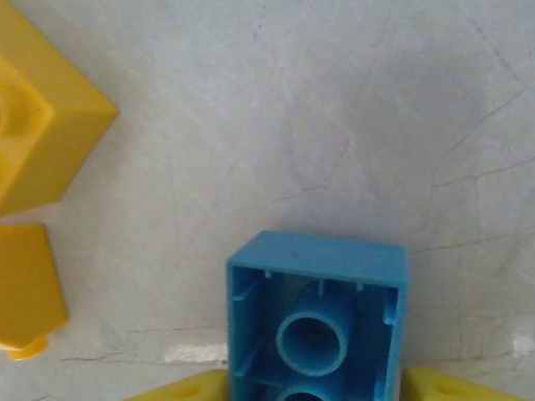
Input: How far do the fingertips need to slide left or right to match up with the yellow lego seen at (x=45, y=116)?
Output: left 5.1 centimeters
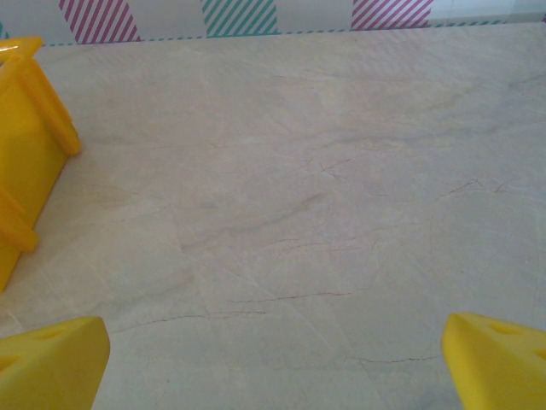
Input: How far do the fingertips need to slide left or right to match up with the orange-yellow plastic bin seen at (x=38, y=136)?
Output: left 16.0 centimeters
